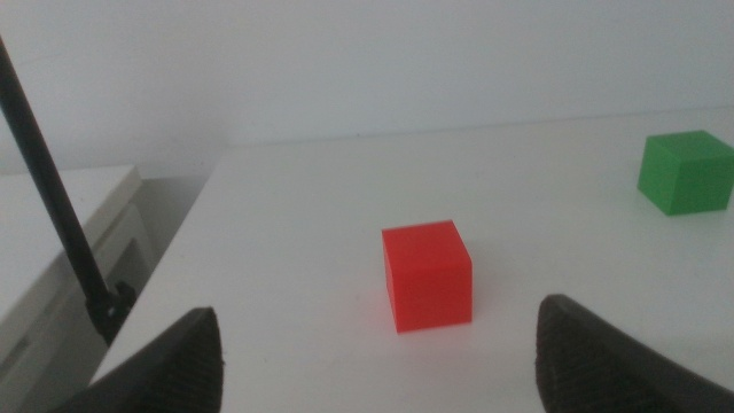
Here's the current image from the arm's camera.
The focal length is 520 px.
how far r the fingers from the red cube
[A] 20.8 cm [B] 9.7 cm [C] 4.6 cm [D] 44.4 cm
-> [A] 20.8 cm
